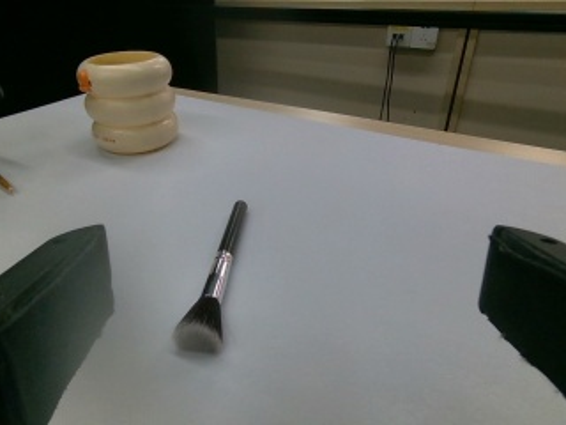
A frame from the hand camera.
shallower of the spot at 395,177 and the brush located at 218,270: the brush located at 218,270
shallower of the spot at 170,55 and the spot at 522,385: the spot at 522,385
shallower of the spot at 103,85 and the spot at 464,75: the spot at 103,85
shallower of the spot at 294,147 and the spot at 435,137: the spot at 294,147
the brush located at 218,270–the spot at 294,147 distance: 23.0 centimetres
